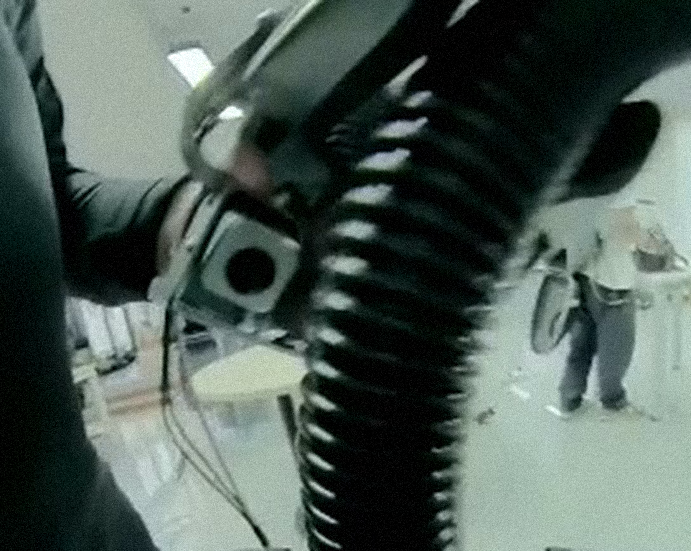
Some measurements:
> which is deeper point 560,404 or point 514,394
Out of point 560,404 and point 514,394, the one further from the camera is point 514,394.
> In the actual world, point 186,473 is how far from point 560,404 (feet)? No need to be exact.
The distance separating point 186,473 and point 560,404 is roughly 8 feet.
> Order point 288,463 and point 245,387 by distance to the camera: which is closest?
Of point 288,463 and point 245,387, the one in front from the camera's view is point 245,387.
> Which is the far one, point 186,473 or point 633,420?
Comparing point 633,420 and point 186,473, the more distant object is point 186,473.
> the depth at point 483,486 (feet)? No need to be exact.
The depth of point 483,486 is 5 feet.
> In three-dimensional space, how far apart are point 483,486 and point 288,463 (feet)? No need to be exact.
The distance from point 483,486 to point 288,463 is 4 feet.
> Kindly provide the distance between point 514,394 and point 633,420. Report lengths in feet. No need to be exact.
The estimated distance from point 633,420 to point 514,394 is 3 feet.
